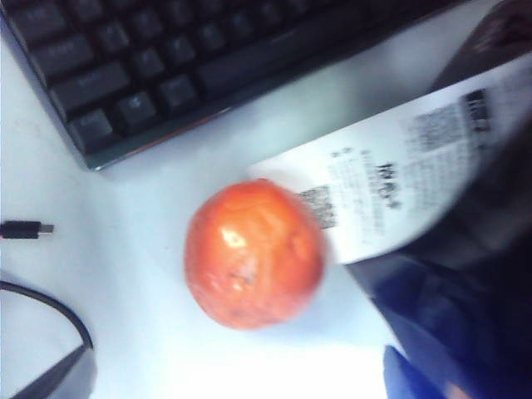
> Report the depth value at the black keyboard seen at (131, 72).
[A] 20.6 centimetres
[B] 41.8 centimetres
[A] 20.6 centimetres
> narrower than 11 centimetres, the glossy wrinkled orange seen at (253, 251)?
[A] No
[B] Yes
[B] Yes
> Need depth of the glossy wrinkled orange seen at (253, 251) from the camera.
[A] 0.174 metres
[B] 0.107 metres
[A] 0.174 metres
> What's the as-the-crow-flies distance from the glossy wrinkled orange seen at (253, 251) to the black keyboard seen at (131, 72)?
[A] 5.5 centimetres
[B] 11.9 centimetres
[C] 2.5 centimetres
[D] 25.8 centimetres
[B] 11.9 centimetres
